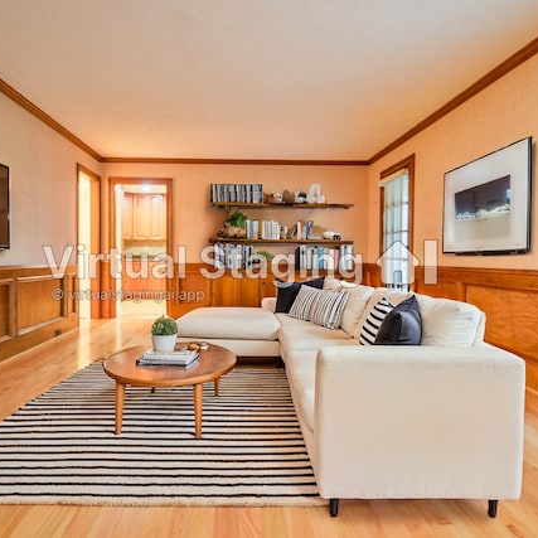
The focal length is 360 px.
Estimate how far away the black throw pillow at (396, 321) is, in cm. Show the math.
Edges: (411, 294), (411, 345)
Actual size ≈ 25.5 cm
Size in the image = 345 − 294 = 51 px
Depth = focal length × actual size / size in the image = 360 × 25.5 / 51 = 180.0 cm
